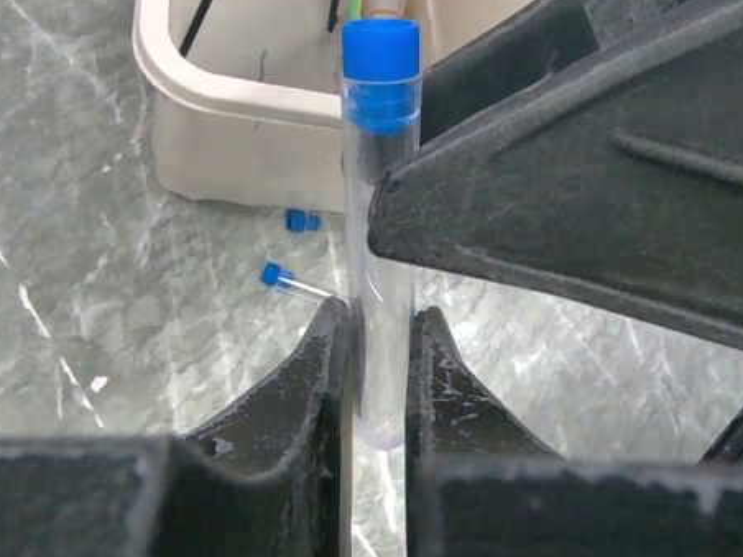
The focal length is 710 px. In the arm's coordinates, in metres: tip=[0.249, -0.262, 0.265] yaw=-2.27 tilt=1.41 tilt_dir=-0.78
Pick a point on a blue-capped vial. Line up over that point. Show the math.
Blue-capped vial: at (382, 114)
Spot straight below the gripper: (391, 317)
Error right in the picture: about -0.025 m
Error up in the picture: about 0.006 m
Picture right, in the arm's axes = (cos(yaw), sin(yaw)) = (cos(-2.27), sin(-2.27)) = (-0.644, -0.765)
Picture up, in the arm's axes = (-sin(yaw), cos(yaw)) = (0.765, -0.644)
Move = error right * picture right + error up * picture up = -0.025 * (-0.644, -0.765) + 0.006 * (0.765, -0.644) = (0.021, 0.015) m
New position = tip + move = (0.249, -0.262) + (0.021, 0.015) = (0.270, -0.247) m
Length of the move = sqrt(0.021^2 + 0.015^2) = 0.026 m
Lined up already (within 0.02 m)? 0.026 >= 0.02, so no
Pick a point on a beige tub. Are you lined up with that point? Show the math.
Beige tub: at (217, 114)
Spot straight below the gripper: (391, 317)
Error right in the picture: about -0.030 m
Error up in the picture: about 0.137 m
Picture right, in the arm's axes = (cos(yaw), sin(yaw)) = (cos(-2.27), sin(-2.27)) = (-0.644, -0.765)
Picture up, in the arm's axes = (-sin(yaw), cos(yaw)) = (0.765, -0.644)
Move = error right * picture right + error up * picture up = -0.030 * (-0.644, -0.765) + 0.137 * (0.765, -0.644) = (0.124, -0.065) m
New position = tip + move = (0.249, -0.262) + (0.124, -0.065) = (0.373, -0.327) m
Length of the move = sqrt(0.124^2 + (-0.065)^2) = 0.140 m
Lined up (within 0.02 m)? 0.140 >= 0.02, so no
